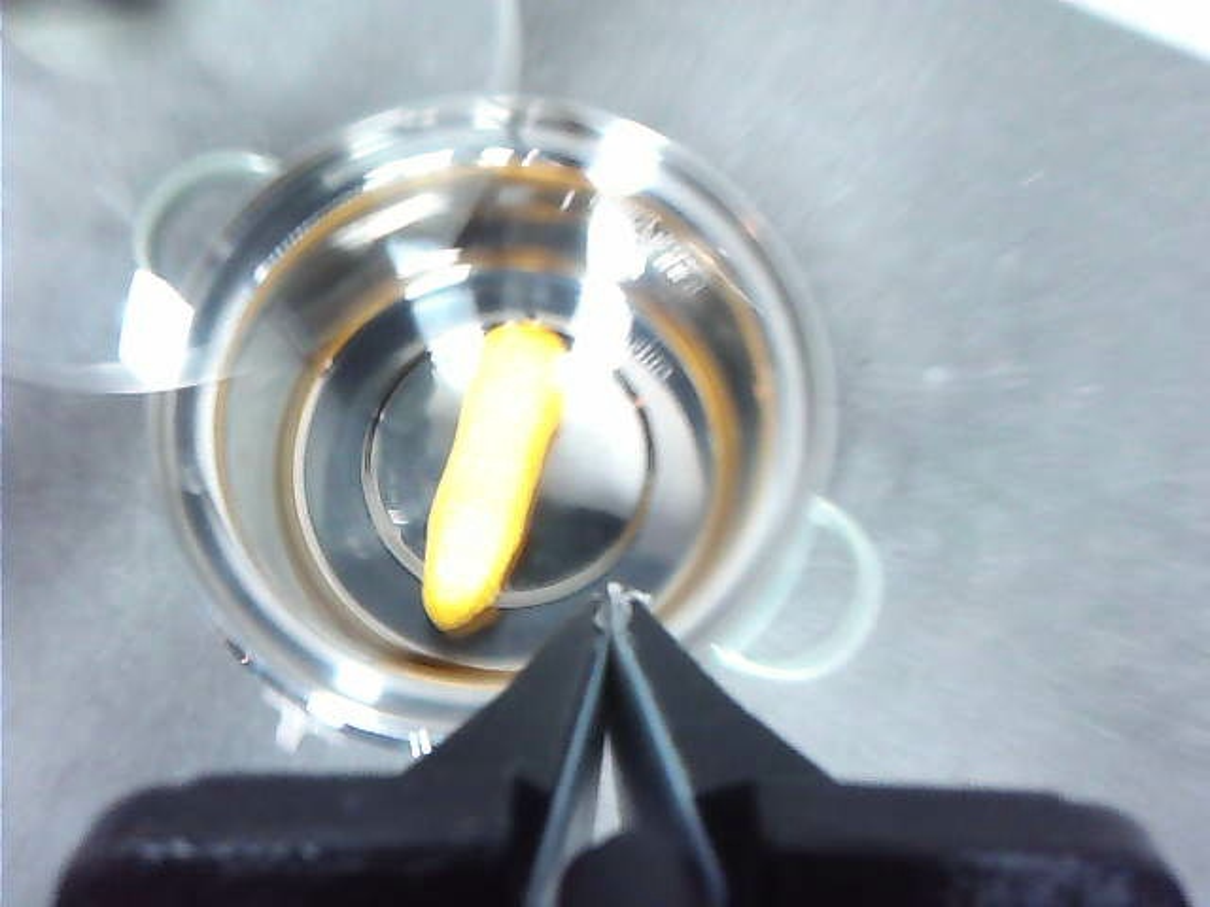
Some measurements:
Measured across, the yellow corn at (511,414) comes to four centimetres.
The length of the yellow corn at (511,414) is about thirteen centimetres.
